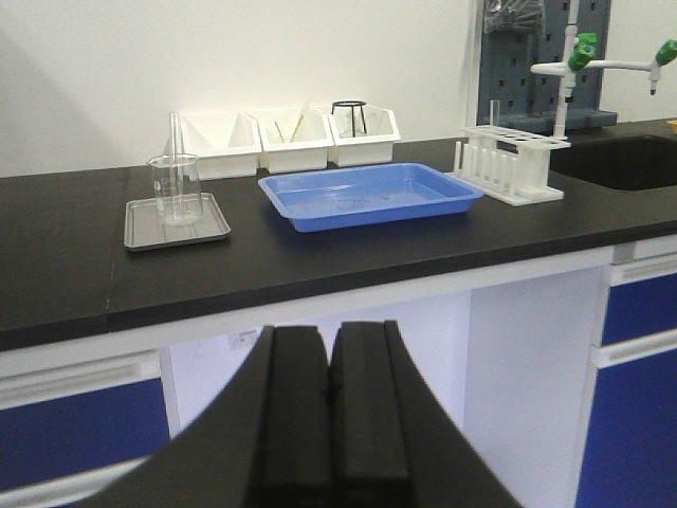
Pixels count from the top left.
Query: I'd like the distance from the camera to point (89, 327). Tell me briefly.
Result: I'd say 55.7 cm.
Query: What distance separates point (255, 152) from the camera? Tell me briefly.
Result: I'd say 108.3 cm.
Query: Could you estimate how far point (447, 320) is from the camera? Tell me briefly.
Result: Depth: 119.6 cm.
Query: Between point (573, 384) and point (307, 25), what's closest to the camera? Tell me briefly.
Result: The nearer one is point (573, 384).
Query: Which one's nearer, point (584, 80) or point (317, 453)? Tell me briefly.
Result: Looks like point (317, 453).
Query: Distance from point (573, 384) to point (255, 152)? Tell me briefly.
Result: They're about 74.0 cm apart.
